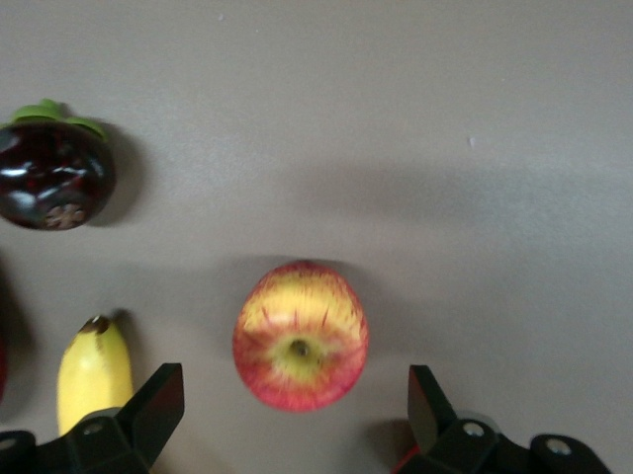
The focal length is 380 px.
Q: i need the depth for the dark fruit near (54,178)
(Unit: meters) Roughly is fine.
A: Depth: 0.18 m.
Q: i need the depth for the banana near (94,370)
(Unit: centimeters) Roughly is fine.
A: Roughly 22 cm from the viewpoint.
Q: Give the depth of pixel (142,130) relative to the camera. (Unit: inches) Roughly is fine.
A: 9 in, roughly.
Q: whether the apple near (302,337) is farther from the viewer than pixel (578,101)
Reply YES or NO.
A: NO
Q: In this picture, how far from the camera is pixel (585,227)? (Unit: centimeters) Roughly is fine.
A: About 24 cm.
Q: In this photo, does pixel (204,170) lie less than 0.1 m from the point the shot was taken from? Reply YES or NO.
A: NO
